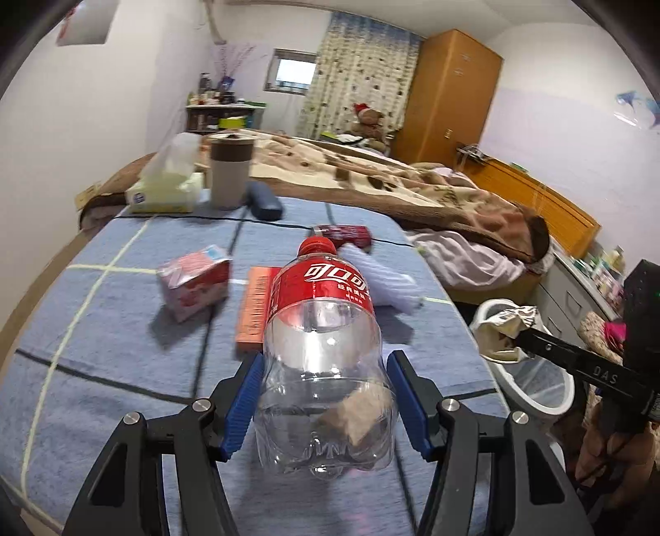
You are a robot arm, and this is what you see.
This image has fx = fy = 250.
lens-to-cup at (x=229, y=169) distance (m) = 0.38
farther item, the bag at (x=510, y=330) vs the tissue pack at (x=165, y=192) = tissue pack
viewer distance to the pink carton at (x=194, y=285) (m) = 0.21
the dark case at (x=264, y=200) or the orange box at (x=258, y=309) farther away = dark case
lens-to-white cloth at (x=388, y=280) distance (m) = 0.27
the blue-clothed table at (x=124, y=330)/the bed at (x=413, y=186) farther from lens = bed
